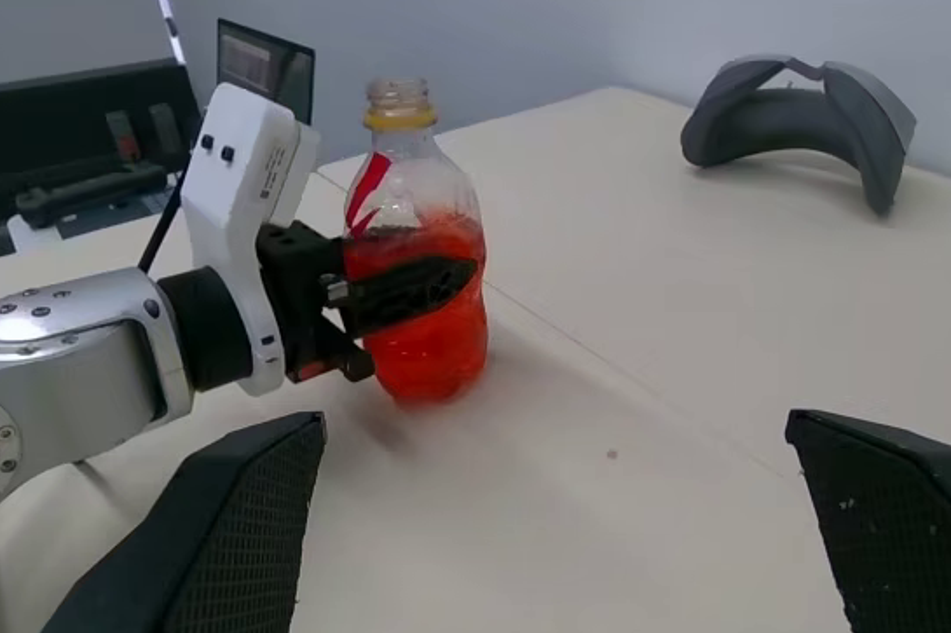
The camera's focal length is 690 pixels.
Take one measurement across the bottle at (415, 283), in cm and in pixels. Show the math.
Real span ≈ 15.6 cm
Edges: (411, 78), (418, 401)
Apparent span = √((418 − 411)² + (401 − 78)²) = 323 px
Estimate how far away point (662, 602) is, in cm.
26.1
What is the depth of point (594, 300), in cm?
44.1
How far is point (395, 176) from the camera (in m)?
0.300
